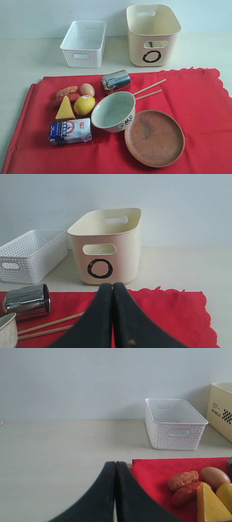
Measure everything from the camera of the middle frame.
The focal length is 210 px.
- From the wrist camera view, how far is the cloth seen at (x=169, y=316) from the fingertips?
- about 12.3 inches
